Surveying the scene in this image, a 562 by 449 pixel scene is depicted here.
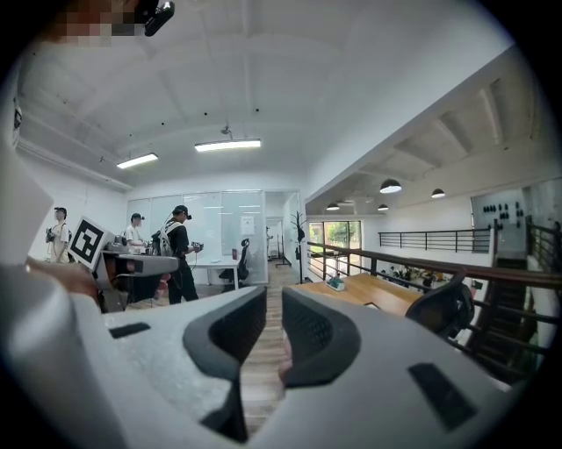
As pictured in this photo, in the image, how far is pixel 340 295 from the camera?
91.8 cm

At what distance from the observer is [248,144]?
2077mm

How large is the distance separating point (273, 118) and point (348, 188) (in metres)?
5.365

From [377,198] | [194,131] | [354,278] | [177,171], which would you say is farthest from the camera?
[377,198]

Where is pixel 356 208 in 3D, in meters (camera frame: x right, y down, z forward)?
(3.656, -0.715, 5.323)

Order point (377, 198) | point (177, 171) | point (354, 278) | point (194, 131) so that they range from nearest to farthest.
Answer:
point (354, 278), point (194, 131), point (177, 171), point (377, 198)

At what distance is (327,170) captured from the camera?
2.246 m

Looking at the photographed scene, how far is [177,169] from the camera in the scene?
3.066m

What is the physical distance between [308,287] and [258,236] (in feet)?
7.414

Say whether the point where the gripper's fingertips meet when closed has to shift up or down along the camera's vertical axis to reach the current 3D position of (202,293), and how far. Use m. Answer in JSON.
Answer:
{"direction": "down", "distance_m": 1.471}

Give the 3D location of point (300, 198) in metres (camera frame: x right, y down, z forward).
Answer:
(0.716, -0.687, 3.454)

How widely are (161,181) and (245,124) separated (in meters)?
2.808

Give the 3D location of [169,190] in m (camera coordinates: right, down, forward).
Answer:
(-2.871, -0.924, 3.028)

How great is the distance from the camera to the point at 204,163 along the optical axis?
315.4 cm

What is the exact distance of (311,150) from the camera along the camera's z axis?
2942 millimetres

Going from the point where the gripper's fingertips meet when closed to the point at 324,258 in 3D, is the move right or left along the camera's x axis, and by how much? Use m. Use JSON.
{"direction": "right", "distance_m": 1.093}

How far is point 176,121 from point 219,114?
96.3 centimetres

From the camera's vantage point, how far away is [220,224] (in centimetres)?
317.1

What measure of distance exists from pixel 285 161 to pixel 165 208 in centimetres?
353.0

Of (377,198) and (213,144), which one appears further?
(377,198)

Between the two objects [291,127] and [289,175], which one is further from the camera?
[289,175]

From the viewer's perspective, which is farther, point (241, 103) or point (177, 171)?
point (177, 171)

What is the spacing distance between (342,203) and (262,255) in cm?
450.8

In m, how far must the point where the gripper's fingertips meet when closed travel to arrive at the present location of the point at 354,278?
1.497

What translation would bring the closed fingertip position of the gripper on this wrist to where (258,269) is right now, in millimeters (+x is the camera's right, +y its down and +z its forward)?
(-379, 1099, 3142)

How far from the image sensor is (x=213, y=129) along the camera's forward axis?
2389 millimetres

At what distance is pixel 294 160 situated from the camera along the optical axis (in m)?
3.473
